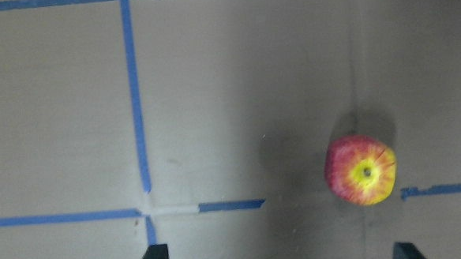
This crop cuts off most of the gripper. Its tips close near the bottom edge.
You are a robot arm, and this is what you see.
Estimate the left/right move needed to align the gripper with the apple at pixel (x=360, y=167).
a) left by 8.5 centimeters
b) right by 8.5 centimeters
b) right by 8.5 centimeters

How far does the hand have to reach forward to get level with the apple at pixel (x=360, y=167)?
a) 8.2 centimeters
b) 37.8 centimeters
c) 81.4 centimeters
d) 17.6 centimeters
d) 17.6 centimeters

